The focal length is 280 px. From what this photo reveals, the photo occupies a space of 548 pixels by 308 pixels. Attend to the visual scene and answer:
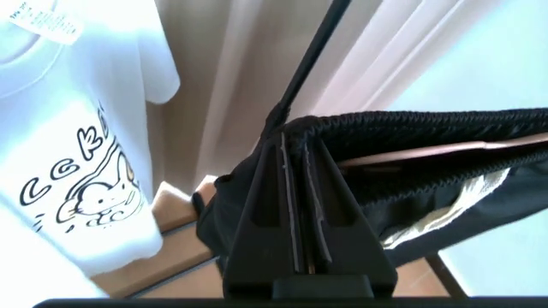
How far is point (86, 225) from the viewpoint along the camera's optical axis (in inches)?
16.66

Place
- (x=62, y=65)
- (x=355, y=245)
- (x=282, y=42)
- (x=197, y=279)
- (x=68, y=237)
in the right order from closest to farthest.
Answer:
(x=355, y=245), (x=62, y=65), (x=68, y=237), (x=282, y=42), (x=197, y=279)

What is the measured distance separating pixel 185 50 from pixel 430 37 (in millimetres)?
810

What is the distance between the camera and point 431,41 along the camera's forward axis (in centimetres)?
96.9

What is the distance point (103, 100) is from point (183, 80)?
31.4 centimetres

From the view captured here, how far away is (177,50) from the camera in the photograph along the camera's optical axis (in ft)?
1.95

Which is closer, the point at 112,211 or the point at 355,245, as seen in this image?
the point at 355,245

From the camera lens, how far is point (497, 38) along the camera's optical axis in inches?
37.54

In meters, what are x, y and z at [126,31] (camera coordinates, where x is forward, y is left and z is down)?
(0.390, 0.207, -0.171)

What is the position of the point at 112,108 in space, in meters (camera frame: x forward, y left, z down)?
(0.421, 0.244, -0.068)

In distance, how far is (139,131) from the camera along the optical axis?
1.837 ft

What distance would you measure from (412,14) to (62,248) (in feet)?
3.12

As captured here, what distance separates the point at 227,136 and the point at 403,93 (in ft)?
2.72

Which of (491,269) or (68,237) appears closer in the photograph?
(68,237)

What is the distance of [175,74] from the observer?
1.800ft

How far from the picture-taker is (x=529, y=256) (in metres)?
1.04

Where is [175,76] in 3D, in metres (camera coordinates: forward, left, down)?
(0.551, 0.192, -0.151)

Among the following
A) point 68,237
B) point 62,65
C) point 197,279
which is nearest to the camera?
point 62,65

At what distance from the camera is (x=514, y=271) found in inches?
42.81

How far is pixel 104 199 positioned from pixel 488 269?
1438 mm

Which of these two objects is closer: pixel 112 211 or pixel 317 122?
pixel 317 122

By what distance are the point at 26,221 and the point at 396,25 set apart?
2.949 ft

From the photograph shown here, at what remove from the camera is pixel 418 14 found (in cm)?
78.6
